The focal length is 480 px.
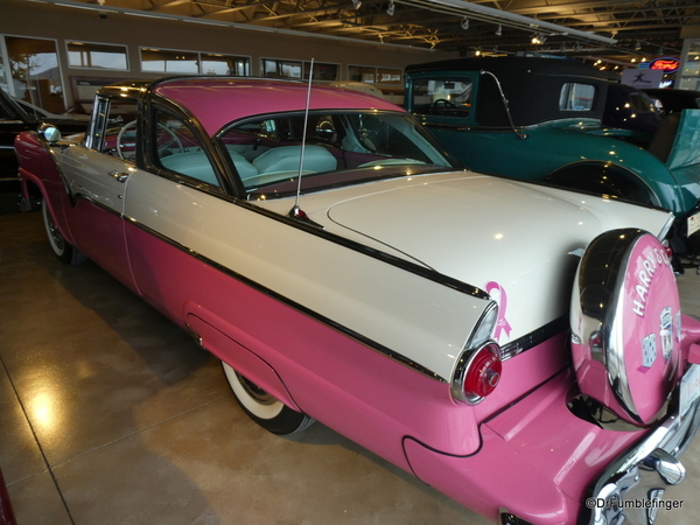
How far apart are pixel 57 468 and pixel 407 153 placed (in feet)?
7.66

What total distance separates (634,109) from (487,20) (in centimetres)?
477

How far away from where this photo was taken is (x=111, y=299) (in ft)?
11.7

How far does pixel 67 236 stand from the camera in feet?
11.9

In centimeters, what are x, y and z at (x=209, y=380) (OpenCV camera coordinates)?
(-78, 66, 267)

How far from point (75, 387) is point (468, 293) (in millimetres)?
2312

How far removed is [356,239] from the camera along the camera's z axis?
1.60m

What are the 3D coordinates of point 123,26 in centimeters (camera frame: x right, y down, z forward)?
(-612, -637, 1290)

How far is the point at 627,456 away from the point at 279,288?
116cm

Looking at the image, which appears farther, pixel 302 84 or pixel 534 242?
pixel 302 84

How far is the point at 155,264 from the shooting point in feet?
7.81

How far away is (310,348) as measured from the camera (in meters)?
1.56

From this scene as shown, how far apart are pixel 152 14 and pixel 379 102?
10.1 m

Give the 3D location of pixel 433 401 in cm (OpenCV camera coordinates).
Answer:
(22, 37, 127)

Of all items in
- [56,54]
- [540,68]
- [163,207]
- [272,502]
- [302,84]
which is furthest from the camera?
[56,54]

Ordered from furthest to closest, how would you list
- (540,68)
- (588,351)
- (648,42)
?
(648,42) → (540,68) → (588,351)

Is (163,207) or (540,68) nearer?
(163,207)

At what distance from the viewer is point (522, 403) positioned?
1513 mm

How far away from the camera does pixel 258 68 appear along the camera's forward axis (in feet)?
52.2

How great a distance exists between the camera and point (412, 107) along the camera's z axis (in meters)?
5.64

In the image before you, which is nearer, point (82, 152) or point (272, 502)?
point (272, 502)

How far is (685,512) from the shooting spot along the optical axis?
1866 mm

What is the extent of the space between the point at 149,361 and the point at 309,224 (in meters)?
1.72
